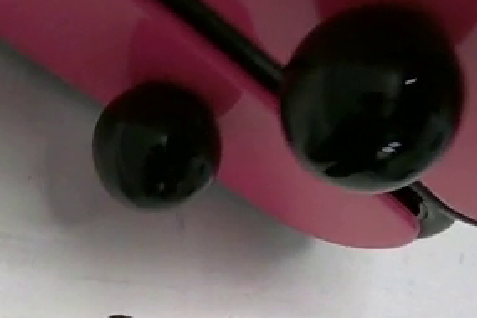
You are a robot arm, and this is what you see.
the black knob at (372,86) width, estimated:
3 centimetres.
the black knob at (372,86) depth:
10 centimetres.
